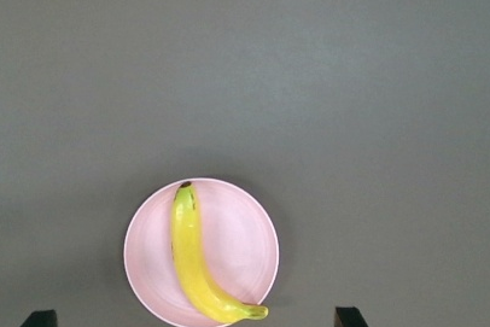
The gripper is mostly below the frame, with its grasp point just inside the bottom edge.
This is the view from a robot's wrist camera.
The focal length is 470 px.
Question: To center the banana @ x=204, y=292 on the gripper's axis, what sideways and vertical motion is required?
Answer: 0.014 m left and 0.168 m down

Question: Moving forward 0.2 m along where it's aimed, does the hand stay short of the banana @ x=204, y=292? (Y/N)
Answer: Y

